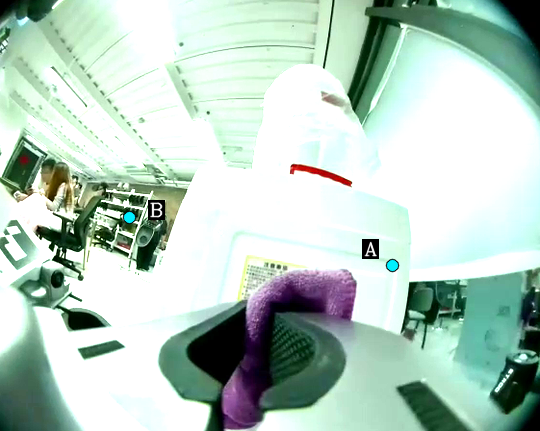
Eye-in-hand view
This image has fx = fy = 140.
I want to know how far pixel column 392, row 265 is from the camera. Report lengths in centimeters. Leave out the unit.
12.5
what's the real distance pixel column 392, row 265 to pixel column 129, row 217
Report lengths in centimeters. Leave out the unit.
499.2
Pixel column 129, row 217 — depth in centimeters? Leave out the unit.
306.5
